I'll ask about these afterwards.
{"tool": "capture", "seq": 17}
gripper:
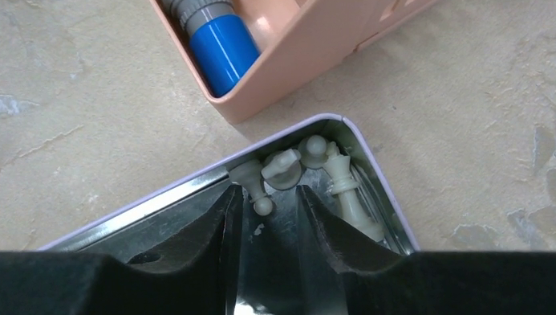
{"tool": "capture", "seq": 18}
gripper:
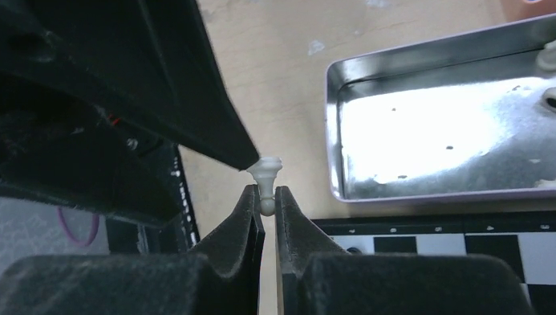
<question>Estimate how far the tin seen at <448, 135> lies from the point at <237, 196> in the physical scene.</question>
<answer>0.196 meters</answer>
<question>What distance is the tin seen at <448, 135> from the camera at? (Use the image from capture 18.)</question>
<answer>0.280 meters</answer>
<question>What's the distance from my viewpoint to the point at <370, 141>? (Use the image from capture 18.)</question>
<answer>0.303 meters</answer>
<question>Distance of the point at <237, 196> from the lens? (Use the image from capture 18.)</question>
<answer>0.346 meters</answer>
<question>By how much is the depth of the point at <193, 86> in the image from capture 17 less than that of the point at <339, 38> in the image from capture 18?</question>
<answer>0.165 meters</answer>
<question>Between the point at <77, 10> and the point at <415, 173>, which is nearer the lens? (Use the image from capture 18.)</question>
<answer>the point at <77, 10></answer>
